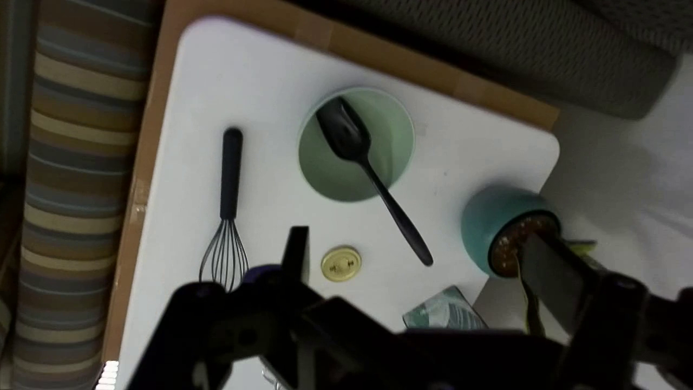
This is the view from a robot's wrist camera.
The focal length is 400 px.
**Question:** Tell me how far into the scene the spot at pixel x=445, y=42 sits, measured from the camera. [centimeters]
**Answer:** approximately 60.8 cm

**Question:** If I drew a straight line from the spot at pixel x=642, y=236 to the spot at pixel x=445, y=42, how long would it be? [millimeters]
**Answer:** approximately 524 mm

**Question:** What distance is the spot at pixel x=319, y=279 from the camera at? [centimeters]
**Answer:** approximately 65.3 cm

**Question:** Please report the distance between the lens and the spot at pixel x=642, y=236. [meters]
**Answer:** approximately 0.742 m

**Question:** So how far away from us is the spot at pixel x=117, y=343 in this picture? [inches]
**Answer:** approximately 24.6 in

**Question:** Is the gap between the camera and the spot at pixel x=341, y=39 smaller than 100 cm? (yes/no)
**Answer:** yes

